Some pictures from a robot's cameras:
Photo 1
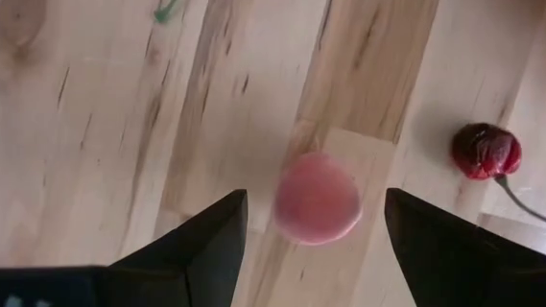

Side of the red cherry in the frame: right.
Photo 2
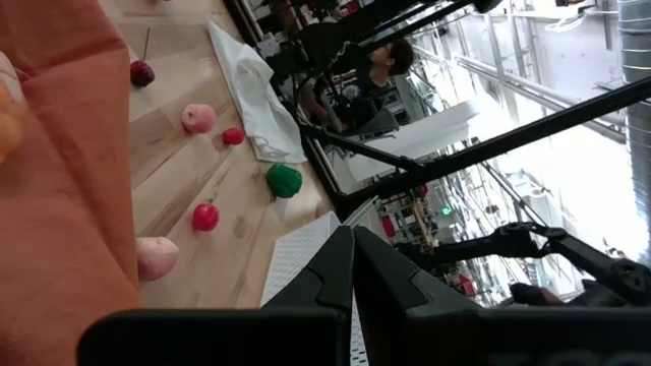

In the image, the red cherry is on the left.
